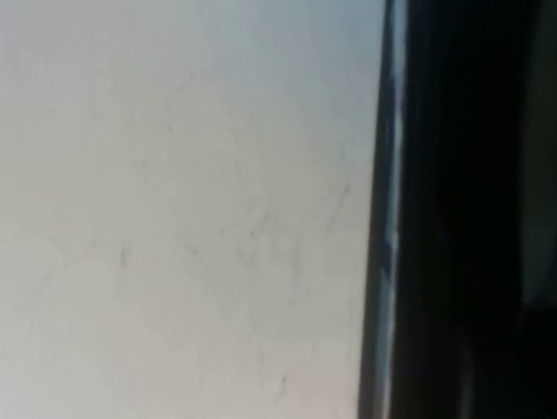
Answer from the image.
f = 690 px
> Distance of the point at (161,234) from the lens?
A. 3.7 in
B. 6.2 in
B.
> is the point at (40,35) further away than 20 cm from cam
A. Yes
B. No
B.
